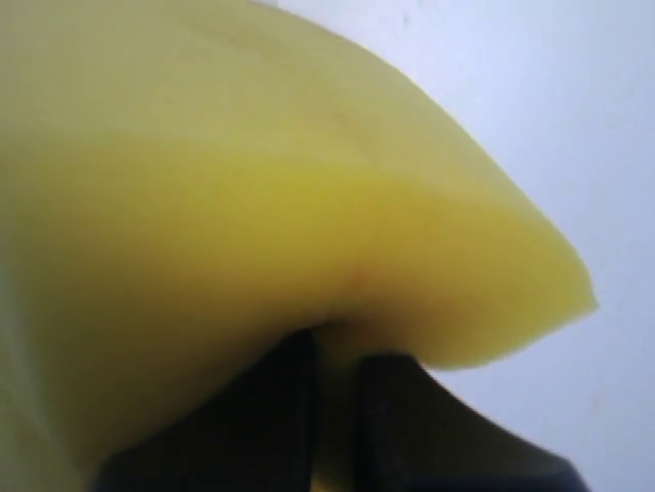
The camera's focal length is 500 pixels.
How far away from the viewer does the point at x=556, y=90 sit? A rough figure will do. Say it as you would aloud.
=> One hundred thirty-seven millimetres.
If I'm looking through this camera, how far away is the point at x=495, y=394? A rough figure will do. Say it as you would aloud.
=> Two hundred two millimetres.
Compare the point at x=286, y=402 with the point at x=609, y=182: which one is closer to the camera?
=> The point at x=286, y=402.
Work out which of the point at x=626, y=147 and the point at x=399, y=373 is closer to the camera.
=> The point at x=399, y=373.
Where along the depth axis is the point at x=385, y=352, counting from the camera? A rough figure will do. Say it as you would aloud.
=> Ninety-two millimetres.
